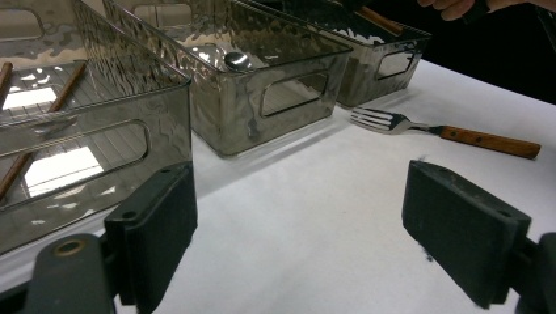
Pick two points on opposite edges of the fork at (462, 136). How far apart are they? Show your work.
Real size ≈ 20.1 cm
Edge pixels: (352, 116), (538, 151)
Apparent size = √((538 − 352)² + (151 − 116)²) = 189 px
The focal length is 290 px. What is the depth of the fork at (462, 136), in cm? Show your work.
Distance = focal length × real size ÷ apparent size = 290 × 20.1 ÷ 189 = 30.8 cm
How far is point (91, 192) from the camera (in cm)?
16.9
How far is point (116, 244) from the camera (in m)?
0.064
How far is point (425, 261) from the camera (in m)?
0.188
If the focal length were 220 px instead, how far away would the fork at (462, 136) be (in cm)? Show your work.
Distance = focal length × real size ÷ apparent size = 220 × 20.1 ÷ 189 = 23.4 cm
